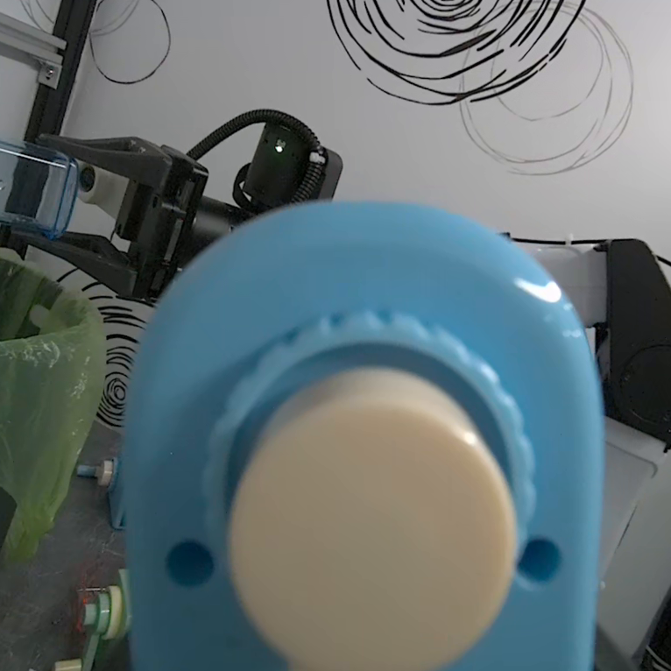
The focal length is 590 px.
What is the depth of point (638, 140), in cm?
69.8
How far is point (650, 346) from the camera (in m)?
0.39
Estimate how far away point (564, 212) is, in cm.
72.1
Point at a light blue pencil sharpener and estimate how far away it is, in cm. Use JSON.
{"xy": [360, 462], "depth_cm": 5.5}
